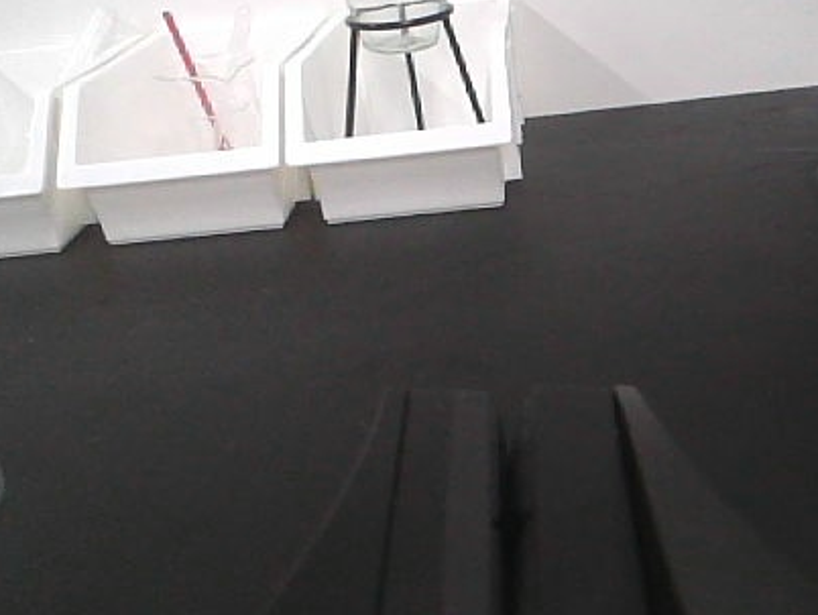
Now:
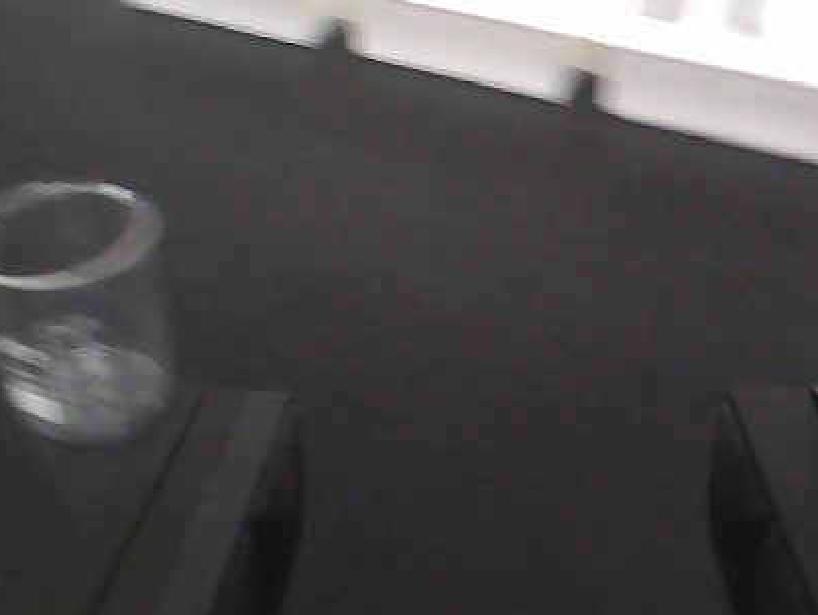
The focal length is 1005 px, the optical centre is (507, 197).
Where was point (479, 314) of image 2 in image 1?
[249, 371]
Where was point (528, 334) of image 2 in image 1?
[290, 371]
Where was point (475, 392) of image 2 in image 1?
[256, 415]
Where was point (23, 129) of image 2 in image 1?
out of view
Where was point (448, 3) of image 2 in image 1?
[170, 173]
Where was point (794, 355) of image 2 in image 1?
[487, 321]
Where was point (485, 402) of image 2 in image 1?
[265, 418]
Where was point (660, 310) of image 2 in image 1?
[387, 326]
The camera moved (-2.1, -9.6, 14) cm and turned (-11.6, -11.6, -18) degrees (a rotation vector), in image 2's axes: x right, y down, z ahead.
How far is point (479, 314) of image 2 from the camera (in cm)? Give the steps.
In image 1: (249, 371)
Lens distortion: small
Without the rotation = (249, 371) rotated by (11.6, 11.6, 18) degrees = (449, 113)
Disparity in y = 113 - 314 = -201 px
Pixels from centre = 113 - 197 = -84 px
Depth = (focal length * move down - pixels from centre * move ahead) / disparity = (1005 * (-9.6) - (-84) * 14) / (-201) = (-9648 - (-1176)) / (-201) = -8472 / (-201) = 42.1 cm
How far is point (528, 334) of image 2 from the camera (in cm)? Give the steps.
In image 1: (290, 371)
Lens distortion: small
Without the rotation = (290, 371) rotated by (11.6, 11.6, 18) degrees = (485, 125)
Disparity in y = 125 - 334 = -209 px
Pixels from centre = 125 - 197 = -72 px
Depth = (focal length * move down - pixels from centre * move ahead) / disparity = (1005 * (-9.6) - (-72) * 14) / (-209) = (-9648 - (-1008)) / (-209) = -8640 / (-209) = 41.3 cm
